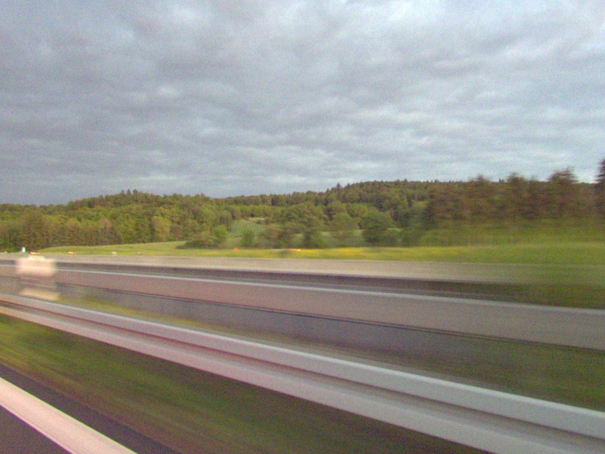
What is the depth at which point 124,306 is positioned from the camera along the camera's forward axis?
12.4 m

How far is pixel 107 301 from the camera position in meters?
11.0

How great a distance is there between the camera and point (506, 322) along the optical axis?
958 cm

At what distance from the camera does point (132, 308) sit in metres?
12.1

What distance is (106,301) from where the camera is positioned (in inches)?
430

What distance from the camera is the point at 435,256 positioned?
41.9 metres
